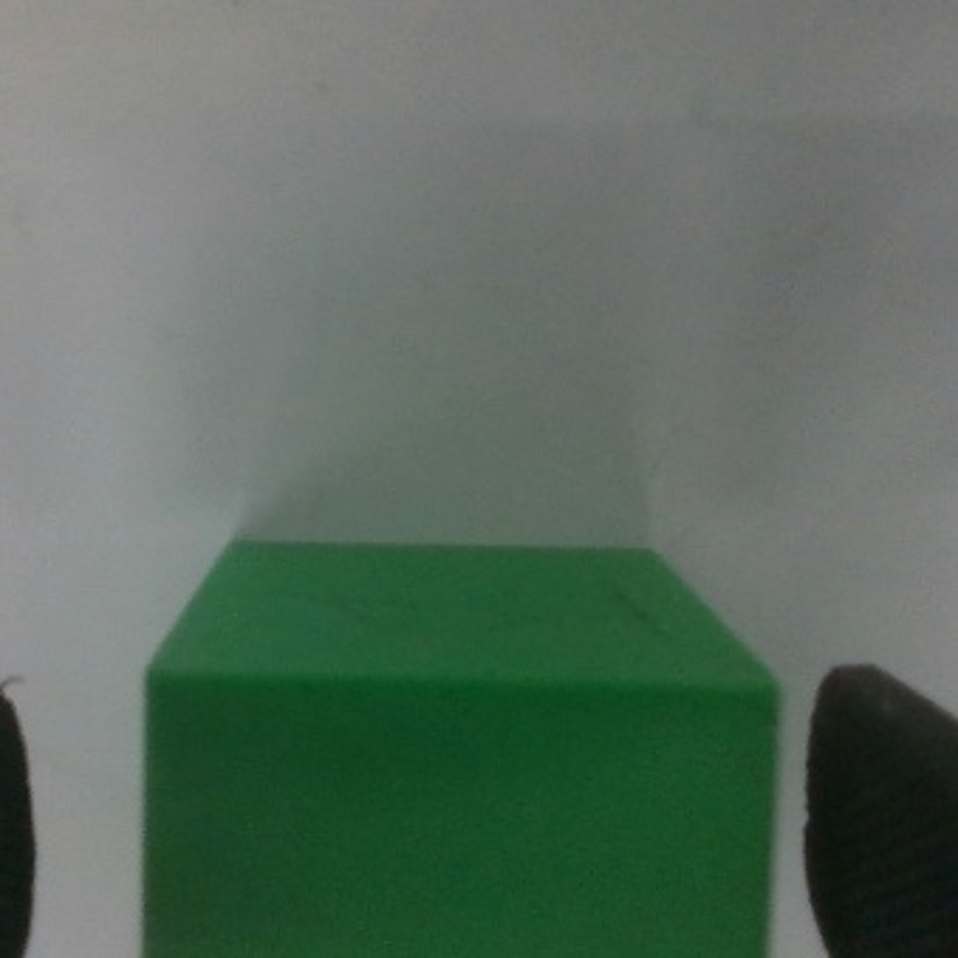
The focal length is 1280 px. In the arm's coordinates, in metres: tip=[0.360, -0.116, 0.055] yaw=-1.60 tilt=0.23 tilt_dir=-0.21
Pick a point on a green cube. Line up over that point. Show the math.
Green cube: at (459, 764)
Spot straight below the gripper: (414, 783)
Offset right in the picture ~ 0.004 m
Offset up in the picture ~ 0.006 m
Picture right, in the arm's axes = (cos(yaw), sin(yaw)) = (cos(-1.60), sin(-1.60)) = (-0.029, -1.000)
Picture up, in the arm's axes = (-sin(yaw), cos(yaw)) = (1.000, -0.029)
Move = offset right * picture right + offset up * picture up = 0.004 * (-0.029, -1.000) + 0.006 * (1.000, -0.029) = (0.006, -0.004) m
New position = tip + move = (0.360, -0.116) + (0.006, -0.004) = (0.366, -0.120) m
Length of the move = sqrt(0.006**2 + (-0.004)**2) = 0.007 m
Lined up before moving (within 0.02 m)? 0.007 < 0.02, so yes
